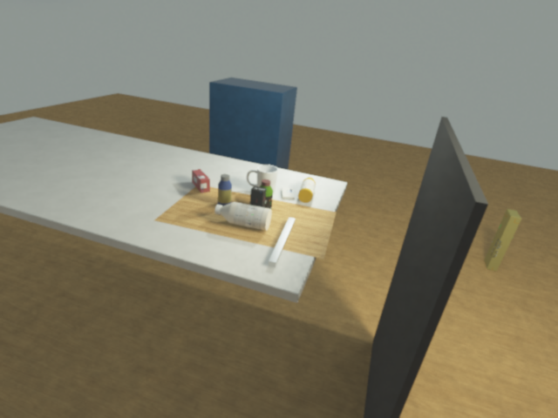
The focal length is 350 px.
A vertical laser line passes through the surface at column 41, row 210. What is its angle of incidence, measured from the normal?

0 deg

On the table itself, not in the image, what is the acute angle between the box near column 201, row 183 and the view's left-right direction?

60 deg

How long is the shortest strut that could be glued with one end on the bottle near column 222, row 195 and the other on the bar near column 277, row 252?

0.21 m

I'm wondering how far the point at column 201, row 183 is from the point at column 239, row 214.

0.27 m

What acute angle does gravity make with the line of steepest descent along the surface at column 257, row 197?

0 deg

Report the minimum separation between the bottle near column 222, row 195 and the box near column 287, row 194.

0.19 m

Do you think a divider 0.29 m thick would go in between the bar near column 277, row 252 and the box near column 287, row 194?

no

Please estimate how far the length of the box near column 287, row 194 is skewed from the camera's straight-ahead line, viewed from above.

4 deg

